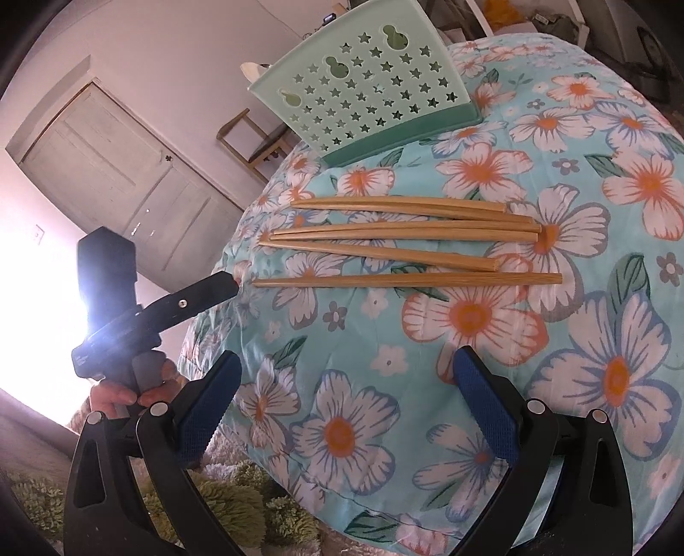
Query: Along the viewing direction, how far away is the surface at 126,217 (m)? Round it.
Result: approximately 1.21m
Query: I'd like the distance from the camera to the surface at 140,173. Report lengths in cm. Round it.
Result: approximately 123cm
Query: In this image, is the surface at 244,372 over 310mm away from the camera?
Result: no
